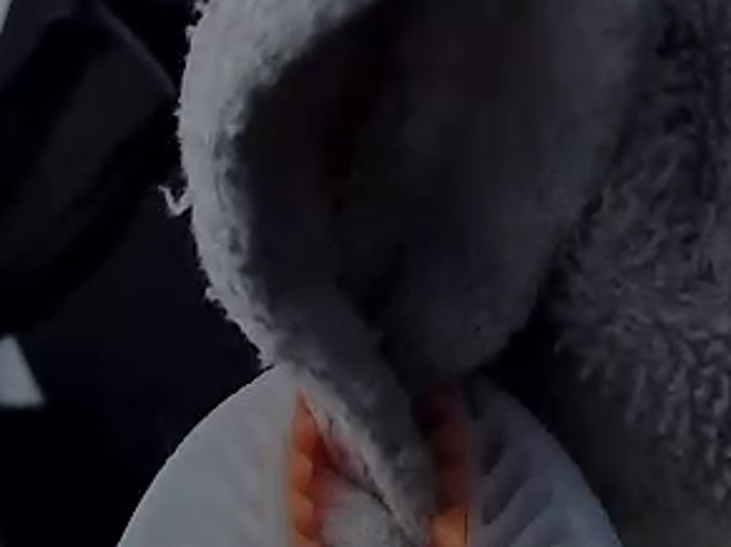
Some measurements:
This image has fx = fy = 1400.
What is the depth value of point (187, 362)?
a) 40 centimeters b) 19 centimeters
a) 40 centimeters
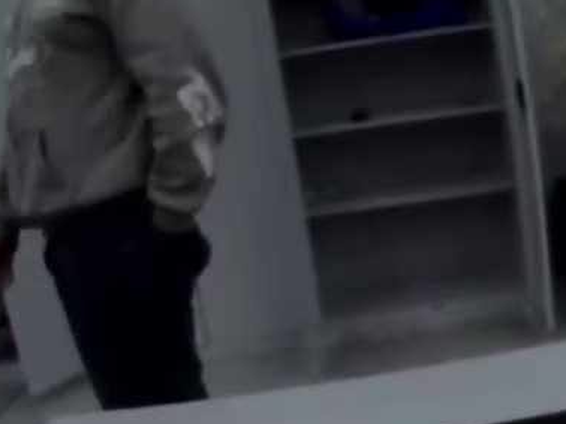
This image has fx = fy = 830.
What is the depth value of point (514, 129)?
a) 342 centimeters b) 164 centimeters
a) 342 centimeters
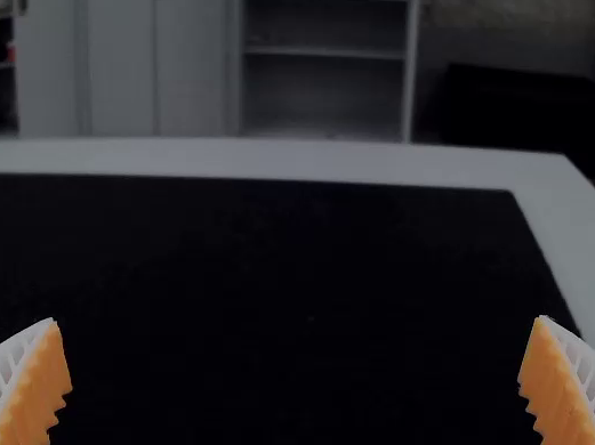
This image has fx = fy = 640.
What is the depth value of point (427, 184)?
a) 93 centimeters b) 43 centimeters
a) 93 centimeters
